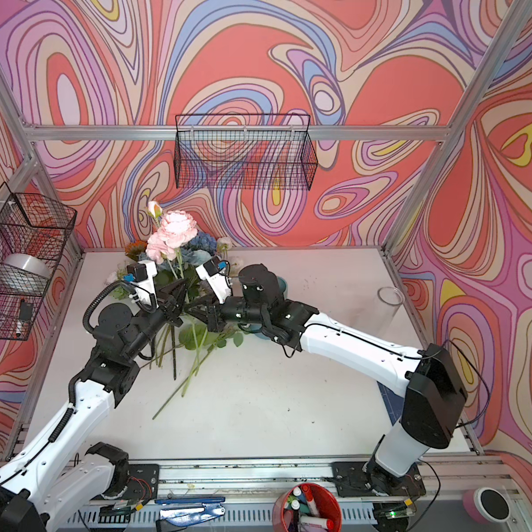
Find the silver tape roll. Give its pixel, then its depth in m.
(31, 274), 0.711 m
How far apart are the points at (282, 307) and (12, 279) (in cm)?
59.8
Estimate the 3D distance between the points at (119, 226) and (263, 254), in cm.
55.3
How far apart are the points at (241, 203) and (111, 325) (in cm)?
74.7
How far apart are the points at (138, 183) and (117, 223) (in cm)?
18.9
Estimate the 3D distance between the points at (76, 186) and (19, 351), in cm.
53.7
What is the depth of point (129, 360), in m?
0.58
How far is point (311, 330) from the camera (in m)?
0.56
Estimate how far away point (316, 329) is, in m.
0.56
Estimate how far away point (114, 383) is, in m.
0.56
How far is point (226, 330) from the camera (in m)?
0.94
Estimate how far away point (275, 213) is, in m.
1.18
